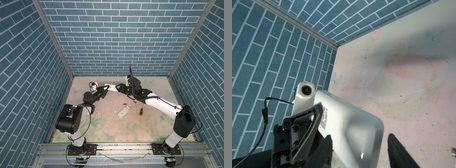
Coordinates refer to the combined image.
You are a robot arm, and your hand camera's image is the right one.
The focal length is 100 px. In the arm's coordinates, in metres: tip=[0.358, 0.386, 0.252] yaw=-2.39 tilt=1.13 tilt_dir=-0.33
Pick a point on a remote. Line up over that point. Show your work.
Remote: pixel (348, 127)
Where the gripper would land: (357, 139)
Gap right in the image ≈ -0.006 m
Gap up in the image ≈ 0.010 m
Image right, in the arm's axes = (cos(yaw), sin(yaw)) = (cos(-2.39), sin(-2.39)) = (-0.731, -0.683)
Image up, in the arm's axes = (-sin(yaw), cos(yaw)) = (0.683, -0.731)
Move = gap right × image right + gap up × image up = -0.006 × (-0.731, -0.683) + 0.010 × (0.683, -0.731) = (0.011, -0.003) m
Goal = tip + move = (0.358, 0.386) + (0.011, -0.003) = (0.369, 0.383) m
Distance to move = √(0.011² + (-0.003)²) = 0.011 m
Lined up before moving (within 0.02 m)? 0.011 < 0.02, so yes
